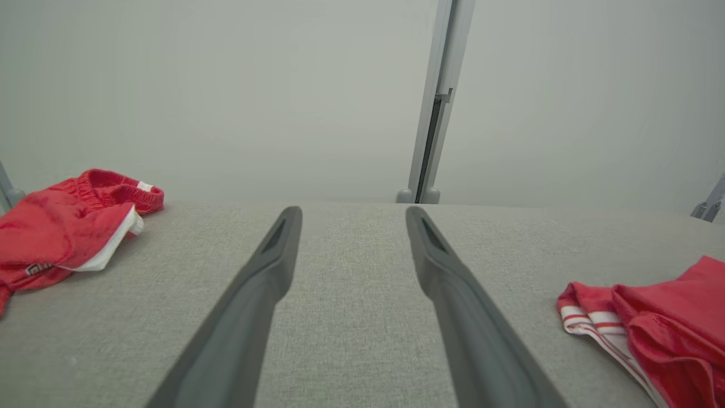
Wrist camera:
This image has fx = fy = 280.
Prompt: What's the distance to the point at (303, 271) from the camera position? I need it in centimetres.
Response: 26.8

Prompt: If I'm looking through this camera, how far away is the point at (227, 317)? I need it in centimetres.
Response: 6.2

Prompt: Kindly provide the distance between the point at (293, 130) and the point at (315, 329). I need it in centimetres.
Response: 52.9

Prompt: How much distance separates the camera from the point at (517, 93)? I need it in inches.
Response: 26.2

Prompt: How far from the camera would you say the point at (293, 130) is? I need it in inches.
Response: 25.8

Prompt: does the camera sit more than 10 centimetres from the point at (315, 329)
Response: yes

